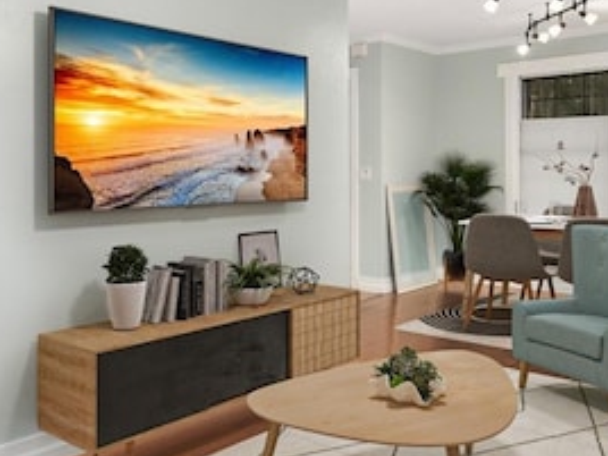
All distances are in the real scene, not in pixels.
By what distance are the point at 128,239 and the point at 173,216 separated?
0.30 m

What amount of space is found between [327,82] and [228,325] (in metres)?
1.81

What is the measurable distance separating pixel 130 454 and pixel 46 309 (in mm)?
706

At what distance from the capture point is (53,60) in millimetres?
2865

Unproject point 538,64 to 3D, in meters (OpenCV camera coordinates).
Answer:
(2.30, -1.62, 6.97)

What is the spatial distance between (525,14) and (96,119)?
4319 mm

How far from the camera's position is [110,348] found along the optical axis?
2.77m

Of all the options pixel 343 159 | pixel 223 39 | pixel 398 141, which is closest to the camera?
pixel 223 39

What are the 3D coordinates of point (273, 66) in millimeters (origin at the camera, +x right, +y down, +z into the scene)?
(-175, -903, 3895)

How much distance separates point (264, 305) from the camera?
11.7ft

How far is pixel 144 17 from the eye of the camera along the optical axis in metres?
3.29

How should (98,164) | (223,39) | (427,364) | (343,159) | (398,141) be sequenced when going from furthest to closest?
1. (398,141)
2. (343,159)
3. (223,39)
4. (98,164)
5. (427,364)

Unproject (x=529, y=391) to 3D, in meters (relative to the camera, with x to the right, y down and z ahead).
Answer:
(1.22, 0.88, 3.99)

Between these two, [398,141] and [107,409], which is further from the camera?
[398,141]

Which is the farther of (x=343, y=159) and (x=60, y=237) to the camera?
(x=343, y=159)

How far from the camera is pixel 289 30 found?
4091 mm

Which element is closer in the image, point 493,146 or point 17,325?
point 17,325

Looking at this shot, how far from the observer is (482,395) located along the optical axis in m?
2.61

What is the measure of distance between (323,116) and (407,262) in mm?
3261

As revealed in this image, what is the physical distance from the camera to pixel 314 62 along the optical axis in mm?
4275

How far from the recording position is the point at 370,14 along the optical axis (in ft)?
19.8

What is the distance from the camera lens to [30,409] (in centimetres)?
300

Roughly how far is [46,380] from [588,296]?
2.76 m
